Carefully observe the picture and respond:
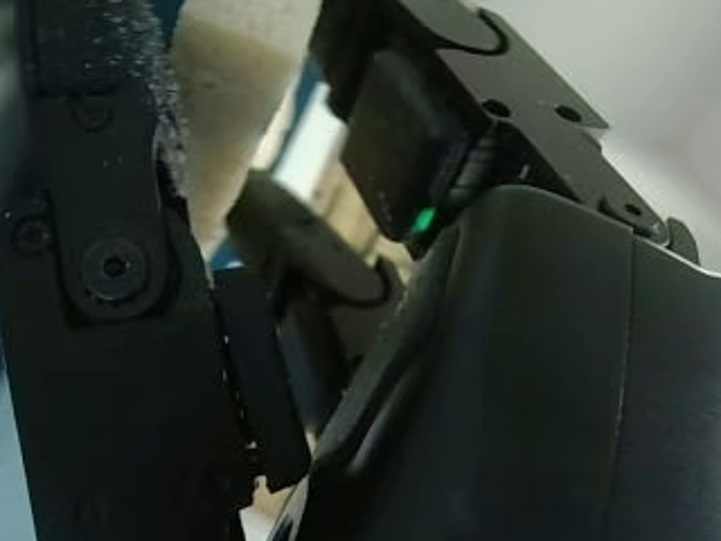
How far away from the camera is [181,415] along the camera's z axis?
0.067 meters

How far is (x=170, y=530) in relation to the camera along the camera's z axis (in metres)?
0.064

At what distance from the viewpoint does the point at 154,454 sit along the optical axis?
0.215ft

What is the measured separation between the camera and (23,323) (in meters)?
0.066

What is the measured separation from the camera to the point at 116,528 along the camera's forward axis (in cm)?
6.3

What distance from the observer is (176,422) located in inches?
2.62

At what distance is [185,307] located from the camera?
70mm

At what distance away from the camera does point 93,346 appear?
67 millimetres
